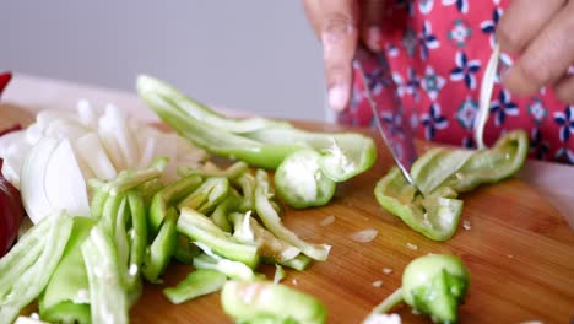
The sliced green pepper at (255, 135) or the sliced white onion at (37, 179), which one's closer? The sliced white onion.
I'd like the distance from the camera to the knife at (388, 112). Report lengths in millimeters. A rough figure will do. 703 millimeters.
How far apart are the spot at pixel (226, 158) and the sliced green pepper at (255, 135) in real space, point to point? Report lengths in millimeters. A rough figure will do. 26 millimeters.
